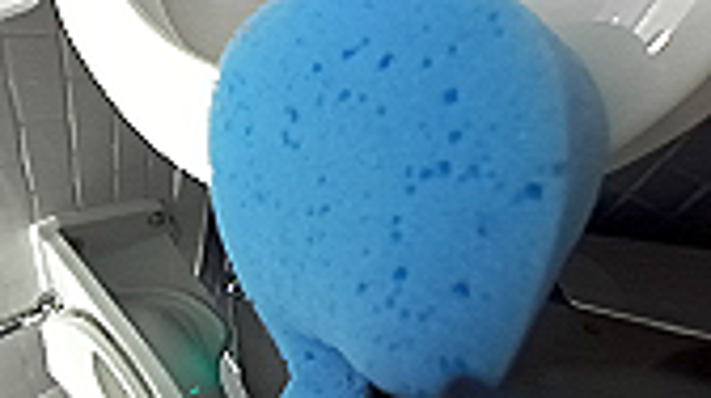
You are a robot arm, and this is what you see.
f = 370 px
<question>Distance of the spot at pixel (78, 150) from the lens (cm)?</question>
<answer>76.2</answer>
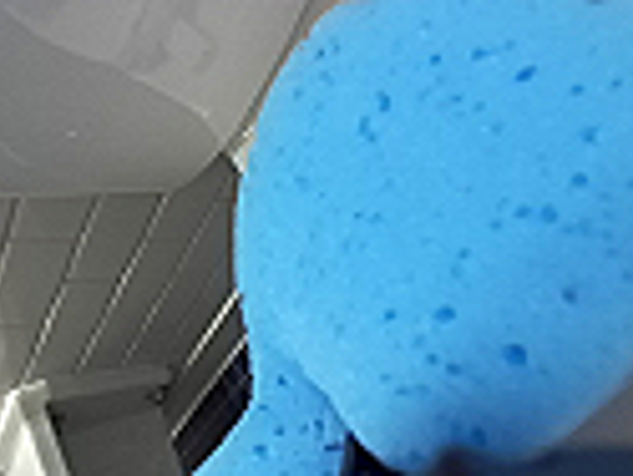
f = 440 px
<question>Distance of the spot at pixel (144, 83) from the lens (cm)?</question>
<answer>23.5</answer>
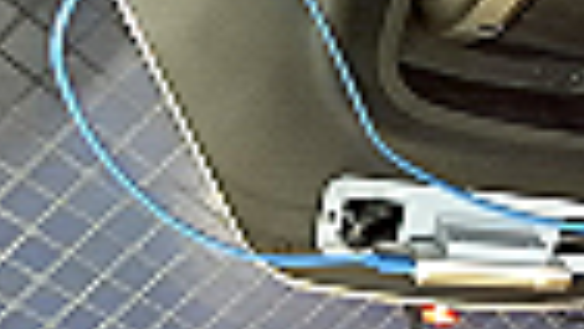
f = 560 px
<question>Distance of the spot at pixel (531, 176) from the lens (cm)?</question>
<answer>35.5</answer>
